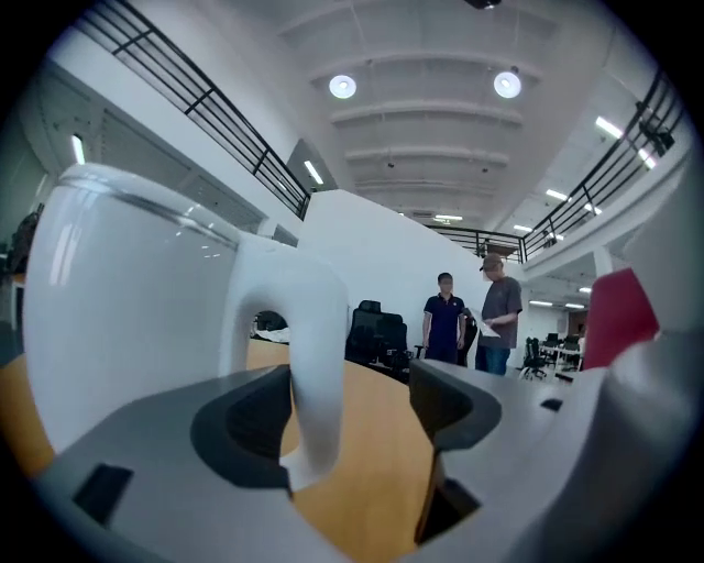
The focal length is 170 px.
How much larger is the depth of the spot at pixel (430,206) than that of the spot at pixel (462,282)?
It's 3.89 m deeper.
How much larger is the depth of the spot at pixel (359,180) than that of the spot at pixel (213,207)?
It's 3.32 m deeper.
How much larger is the depth of the spot at pixel (392,206) than that of the spot at pixel (238,220)?
It's 3.59 m deeper.
how far is the spot at pixel (238,220) from the spot at pixel (228,205) in real life
0.76 m
